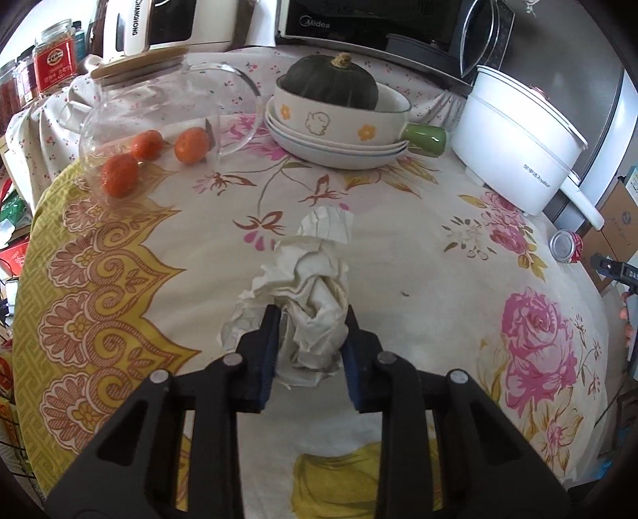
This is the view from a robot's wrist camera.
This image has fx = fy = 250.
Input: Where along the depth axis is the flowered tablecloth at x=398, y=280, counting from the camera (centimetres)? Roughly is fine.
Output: Roughly 17 cm from the viewpoint.
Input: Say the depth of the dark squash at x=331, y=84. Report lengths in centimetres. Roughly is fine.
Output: Its depth is about 18 cm.
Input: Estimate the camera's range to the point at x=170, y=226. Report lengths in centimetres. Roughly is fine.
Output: 17 cm.
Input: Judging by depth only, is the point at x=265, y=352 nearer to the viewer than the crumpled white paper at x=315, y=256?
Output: Yes
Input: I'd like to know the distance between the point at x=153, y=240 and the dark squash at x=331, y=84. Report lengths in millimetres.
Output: Somewhere around 196 mm.
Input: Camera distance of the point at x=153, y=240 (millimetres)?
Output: 156 mm, roughly.
